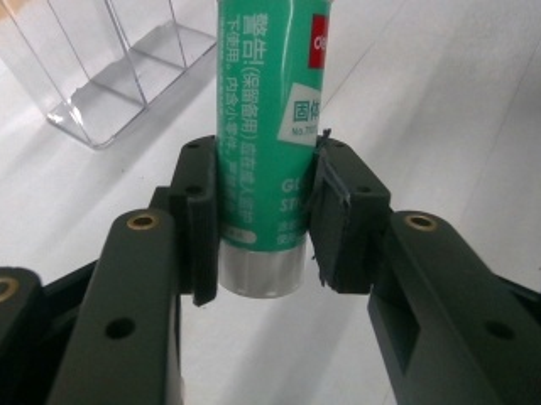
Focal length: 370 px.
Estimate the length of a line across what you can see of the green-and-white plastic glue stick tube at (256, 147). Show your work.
Physical span ≈ 2.3 cm
Endpoints: (218, 147), (311, 148)
Apparent span = √((311 - 218)² + (148 - 147)²) = 93 px
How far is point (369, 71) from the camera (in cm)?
23.6
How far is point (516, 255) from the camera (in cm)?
16.2
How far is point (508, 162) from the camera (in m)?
0.189
